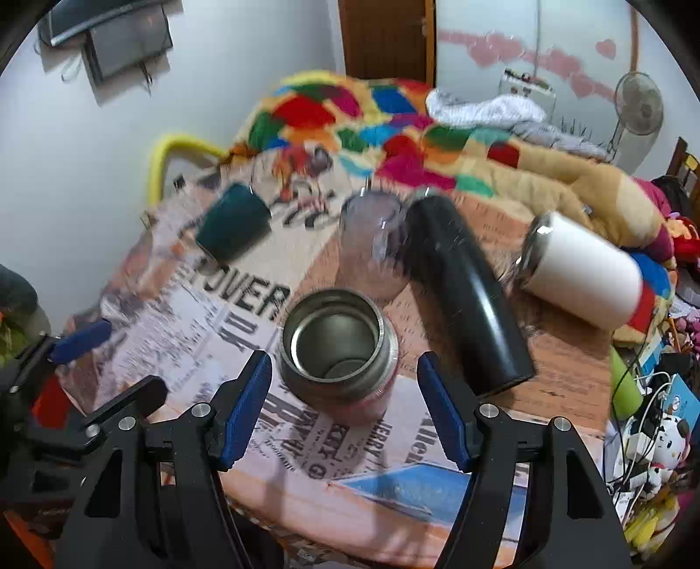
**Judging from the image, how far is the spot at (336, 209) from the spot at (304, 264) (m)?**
0.199 meters.

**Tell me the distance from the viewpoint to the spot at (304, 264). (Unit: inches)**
11.8 inches.

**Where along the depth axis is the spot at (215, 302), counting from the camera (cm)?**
29.0 centimeters.

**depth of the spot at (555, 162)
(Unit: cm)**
42.2 centimeters.

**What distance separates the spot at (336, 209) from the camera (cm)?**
46.2 centimeters.

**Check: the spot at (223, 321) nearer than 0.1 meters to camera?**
No.

